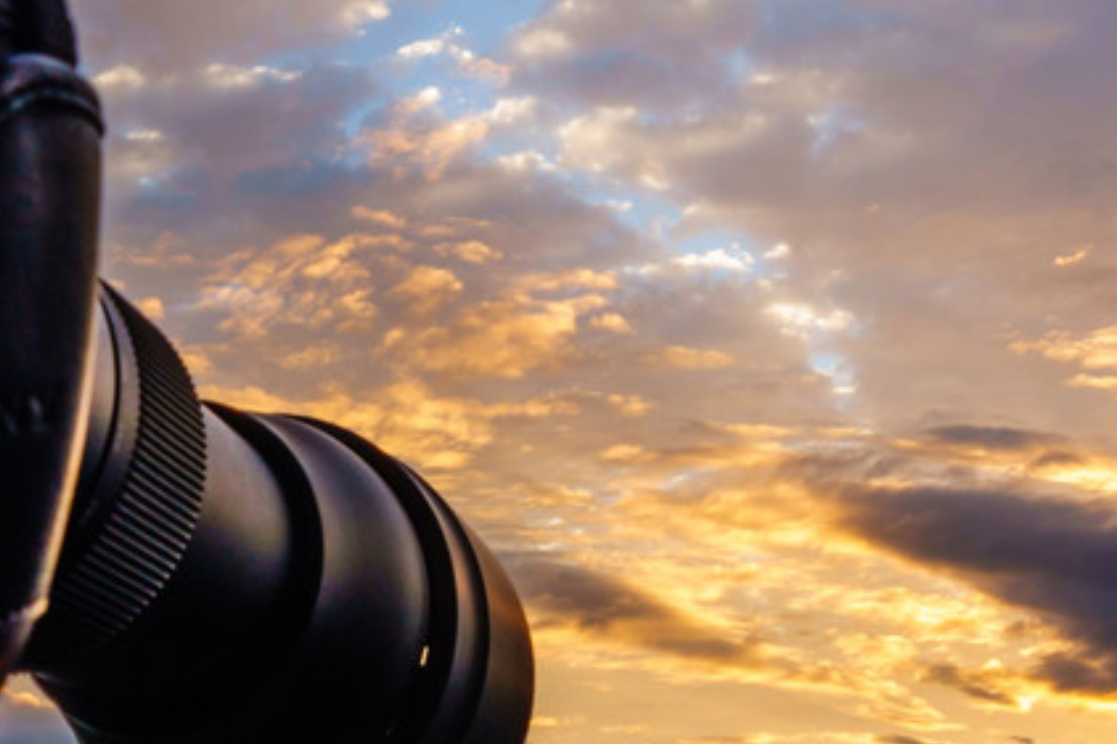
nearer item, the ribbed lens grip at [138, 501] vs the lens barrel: ribbed lens grip
